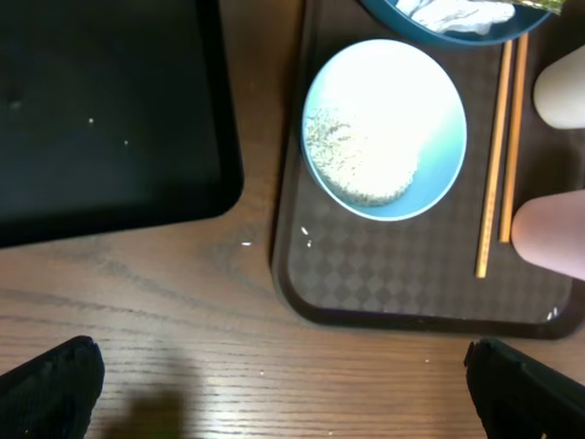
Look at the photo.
Compared with the jaws, the black tray @ <16, 172> is off to the left.
The blue bowl @ <528, 18> is positioned to the gripper's right.
Ignoring sideways offset, the black tray @ <16, 172> is ahead of the fingertips along the approach axis by 16.8 cm.
